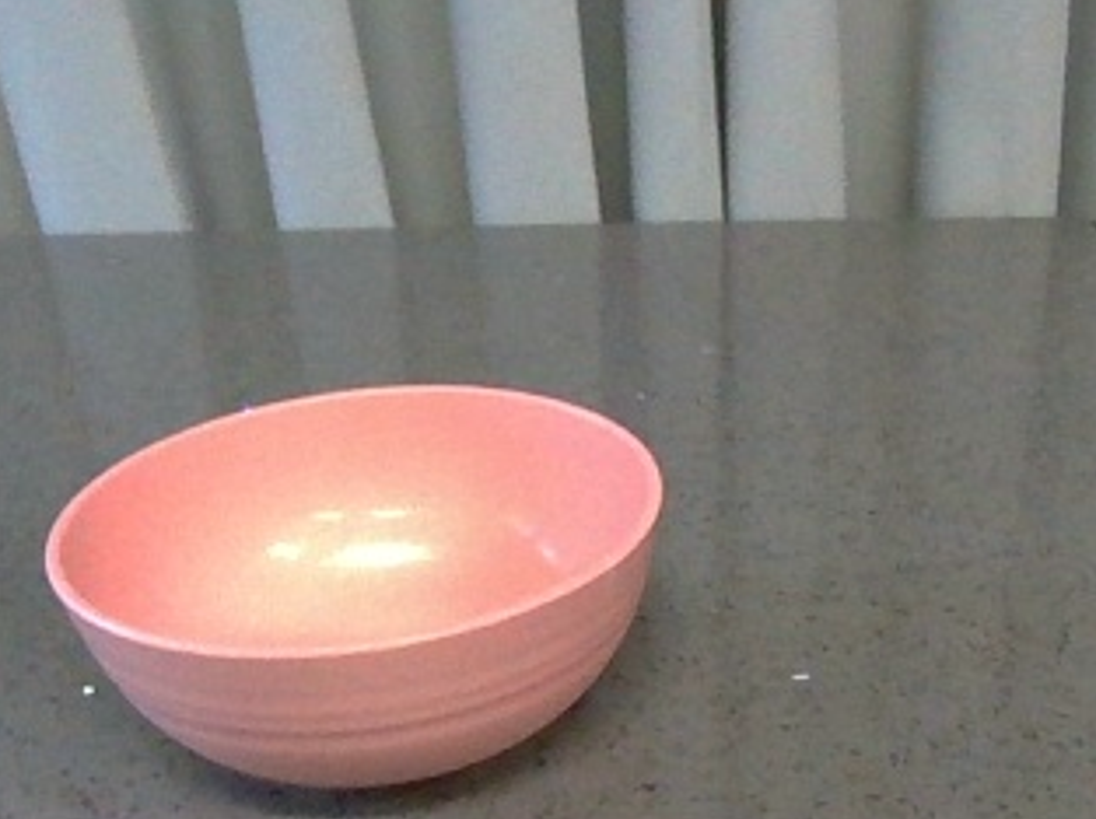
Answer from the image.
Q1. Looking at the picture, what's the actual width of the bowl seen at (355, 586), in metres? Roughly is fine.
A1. It's about 0.12 metres across.

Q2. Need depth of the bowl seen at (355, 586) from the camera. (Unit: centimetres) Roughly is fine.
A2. Somewhere near 38 centimetres.

